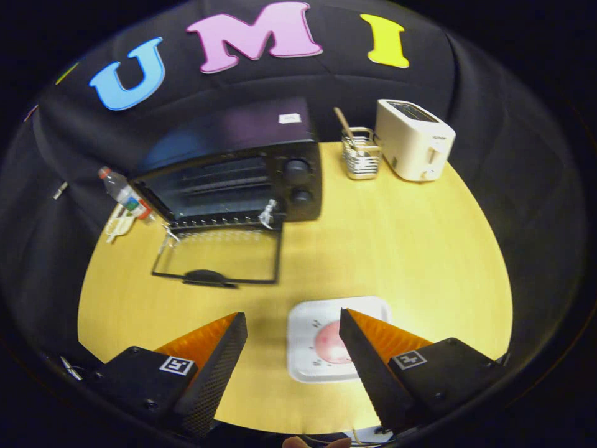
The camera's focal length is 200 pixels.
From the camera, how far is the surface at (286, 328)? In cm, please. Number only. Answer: 27.5
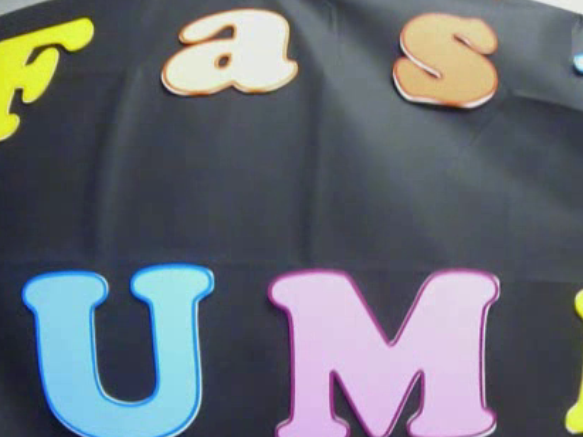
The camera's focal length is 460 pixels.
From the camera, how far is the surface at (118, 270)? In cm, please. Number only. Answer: 72.8
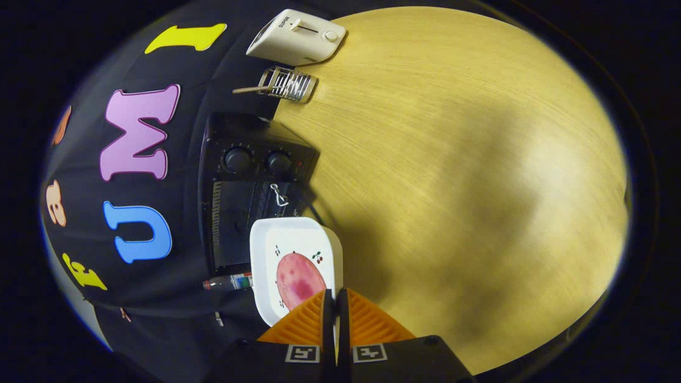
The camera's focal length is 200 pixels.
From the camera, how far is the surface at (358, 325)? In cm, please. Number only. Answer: 8.6
